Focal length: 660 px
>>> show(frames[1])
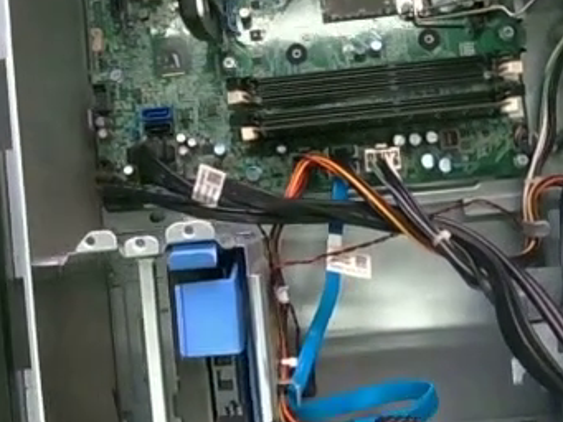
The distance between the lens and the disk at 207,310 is 23.5 cm.
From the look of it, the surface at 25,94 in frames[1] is 28.4 cm from the camera.
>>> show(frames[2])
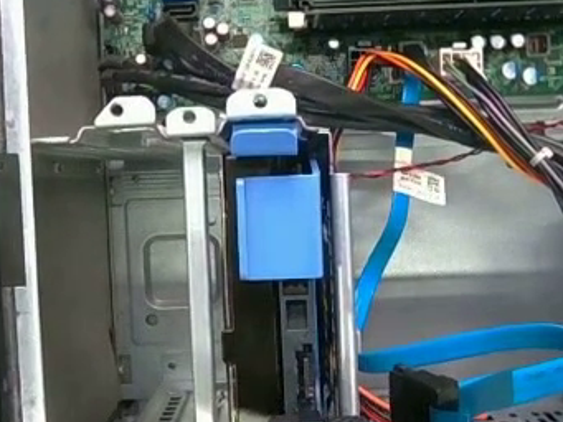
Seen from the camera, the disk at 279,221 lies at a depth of 16.6 cm.
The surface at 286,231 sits 16.7 cm from the camera.
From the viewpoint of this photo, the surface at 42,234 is 22.3 cm away.
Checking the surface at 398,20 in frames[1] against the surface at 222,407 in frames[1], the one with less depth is the surface at 222,407 in frames[1].
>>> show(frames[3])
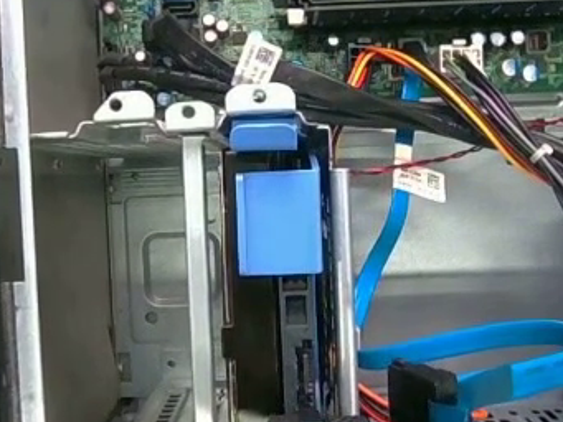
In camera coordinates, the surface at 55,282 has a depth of 23.3 cm.
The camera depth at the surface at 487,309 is 32.8 cm.
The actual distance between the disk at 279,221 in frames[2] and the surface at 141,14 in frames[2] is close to 17.6 cm.
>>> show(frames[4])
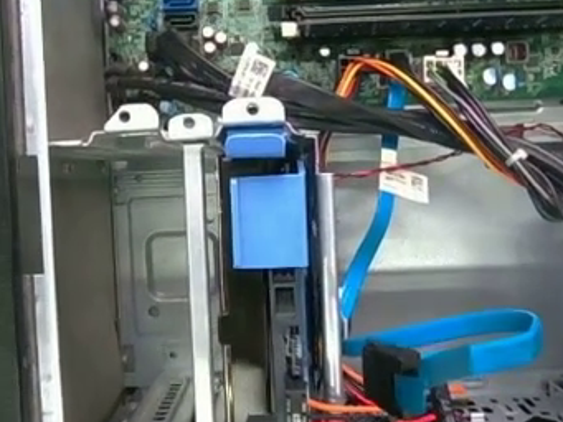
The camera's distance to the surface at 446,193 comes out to 34.5 cm.
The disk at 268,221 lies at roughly 18.6 cm from the camera.
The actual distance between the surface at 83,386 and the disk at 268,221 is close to 12.4 cm.
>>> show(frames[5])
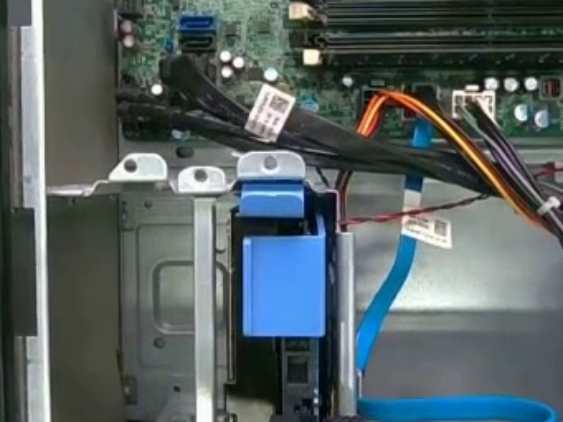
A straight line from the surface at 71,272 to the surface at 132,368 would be 9.8 cm long.
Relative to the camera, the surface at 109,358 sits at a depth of 29.6 cm.
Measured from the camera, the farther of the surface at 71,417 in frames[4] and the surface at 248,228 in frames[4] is the surface at 71,417 in frames[4].
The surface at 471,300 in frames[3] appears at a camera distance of 32.8 cm.
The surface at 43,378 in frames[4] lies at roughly 17.8 cm from the camera.
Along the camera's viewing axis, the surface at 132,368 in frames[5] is 32.7 cm out.
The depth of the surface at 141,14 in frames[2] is 30.0 cm.
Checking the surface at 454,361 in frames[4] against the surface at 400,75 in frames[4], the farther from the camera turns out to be the surface at 400,75 in frames[4].
